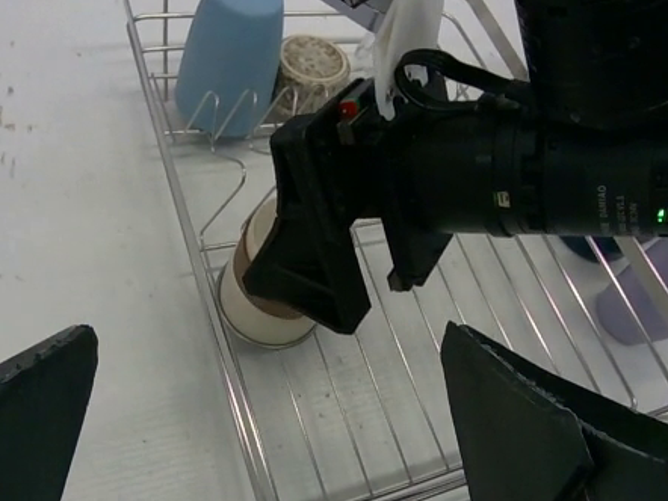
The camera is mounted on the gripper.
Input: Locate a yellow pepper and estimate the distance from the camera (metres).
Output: This photo doesn't show any yellow pepper.
Input: Give the pixel coordinates of a beige cup.
Output: x=259, y=319
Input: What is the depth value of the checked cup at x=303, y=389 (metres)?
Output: I don't see a checked cup.
Input: Give a pixel on a light blue cup, and its distance along the optical axis in metres.
Output: x=230, y=52, 0.413 meters
